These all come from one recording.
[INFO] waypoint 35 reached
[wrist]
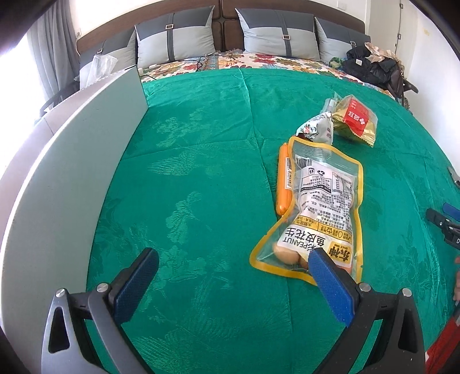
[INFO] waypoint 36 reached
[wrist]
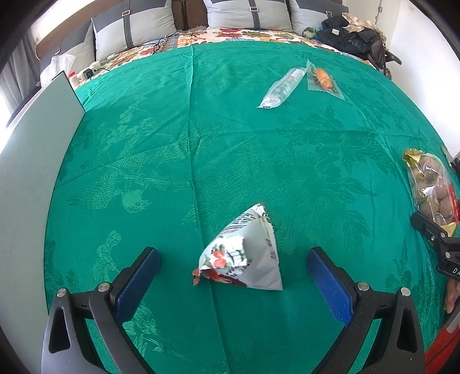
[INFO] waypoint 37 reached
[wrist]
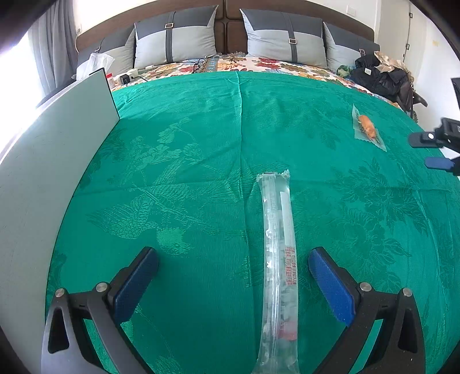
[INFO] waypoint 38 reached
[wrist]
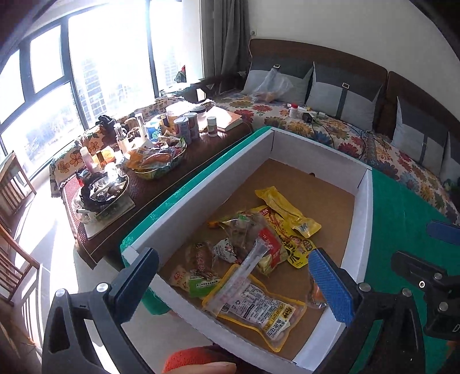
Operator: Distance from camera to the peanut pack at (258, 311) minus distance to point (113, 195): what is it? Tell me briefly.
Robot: Just about -23.8 cm.
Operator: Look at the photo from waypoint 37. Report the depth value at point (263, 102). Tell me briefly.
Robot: About 24.1 cm from the camera.
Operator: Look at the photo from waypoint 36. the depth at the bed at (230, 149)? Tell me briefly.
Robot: Looks like 15.0 cm.
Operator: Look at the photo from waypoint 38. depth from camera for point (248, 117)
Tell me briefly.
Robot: Its depth is about 102.4 cm.
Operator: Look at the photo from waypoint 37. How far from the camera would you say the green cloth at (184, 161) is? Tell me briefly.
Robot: The green cloth at (184, 161) sits about 16.4 cm away.
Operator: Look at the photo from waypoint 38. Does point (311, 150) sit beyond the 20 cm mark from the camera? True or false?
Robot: True.
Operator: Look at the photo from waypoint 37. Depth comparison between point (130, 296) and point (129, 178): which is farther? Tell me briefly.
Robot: It would be point (129, 178).
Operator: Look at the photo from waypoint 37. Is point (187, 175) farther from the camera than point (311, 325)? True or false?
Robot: True.
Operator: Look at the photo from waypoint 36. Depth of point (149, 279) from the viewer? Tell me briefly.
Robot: About 8.9 cm from the camera.
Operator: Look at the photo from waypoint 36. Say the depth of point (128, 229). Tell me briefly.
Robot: Somewhere near 11.8 cm.
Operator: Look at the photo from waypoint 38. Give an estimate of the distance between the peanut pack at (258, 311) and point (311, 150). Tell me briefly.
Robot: Roughly 40.7 cm in a straight line.
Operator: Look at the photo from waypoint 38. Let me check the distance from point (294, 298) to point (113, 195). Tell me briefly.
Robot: About 55.9 cm, straight-line.
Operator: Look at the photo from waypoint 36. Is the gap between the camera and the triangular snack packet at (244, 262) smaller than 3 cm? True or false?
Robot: False.
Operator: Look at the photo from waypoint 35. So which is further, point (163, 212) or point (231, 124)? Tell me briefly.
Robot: Point (231, 124) sits farther back.
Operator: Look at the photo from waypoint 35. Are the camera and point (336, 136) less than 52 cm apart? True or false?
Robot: True.
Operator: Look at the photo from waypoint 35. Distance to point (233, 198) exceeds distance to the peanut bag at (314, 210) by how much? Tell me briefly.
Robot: 3.8 cm behind.
